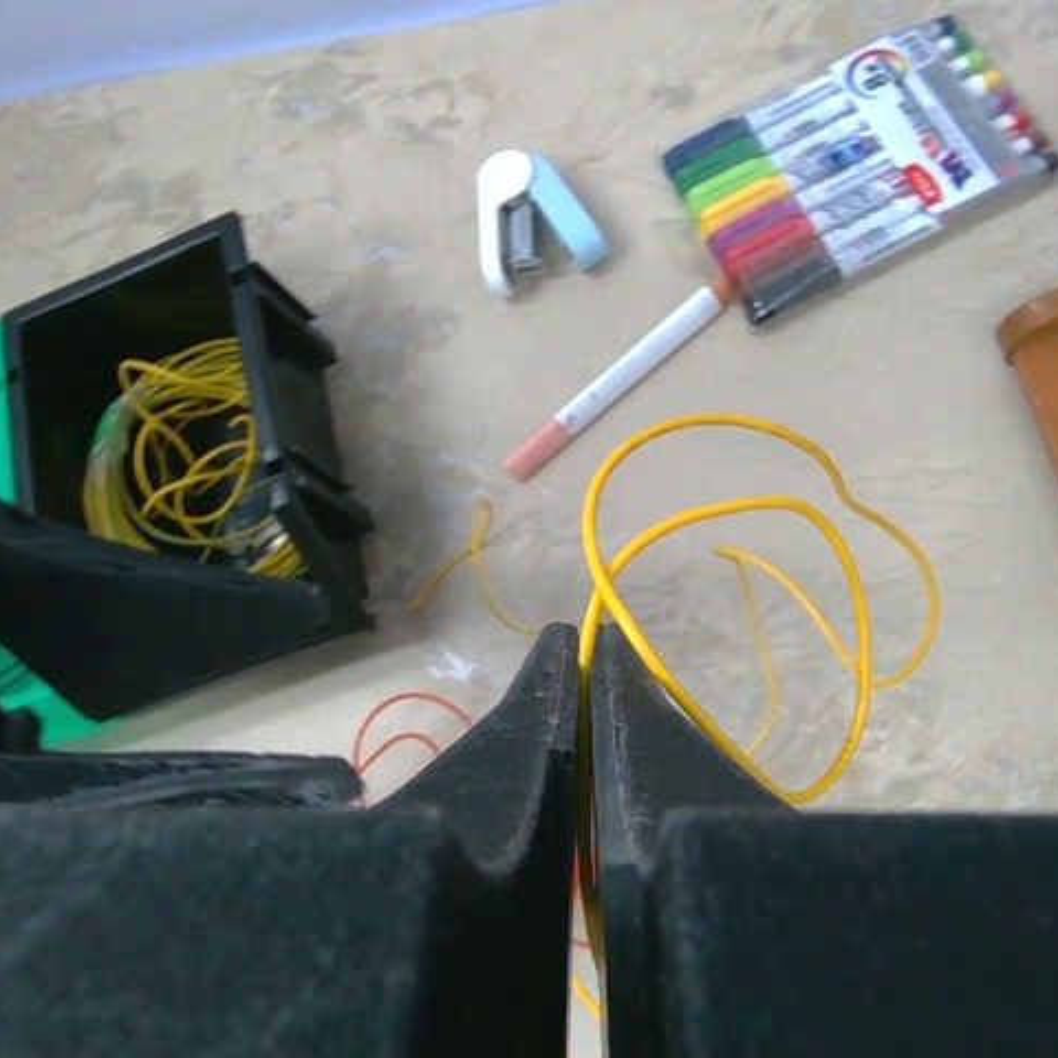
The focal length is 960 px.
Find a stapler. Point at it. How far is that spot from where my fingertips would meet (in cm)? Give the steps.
Where the fingertips would meet: at (585, 642), depth ~ 15.0 cm
Stapler: at (521, 192), depth ~ 43.2 cm
Ahead = object depth - fingertip depth = 43.2 - 15.0 = 28.2 cm
Right of the fingertips ~ -3.2 cm
Down from the fingertips ~ -17.4 cm
Total distance = sqrt(ahead**2 + right**2 + down**2) = sqrt(28.2**2 + (-3.2)**2 + (-17.4)**2) = 33.3 cm
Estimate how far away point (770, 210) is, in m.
0.411
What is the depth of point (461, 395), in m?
0.440
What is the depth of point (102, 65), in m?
0.564
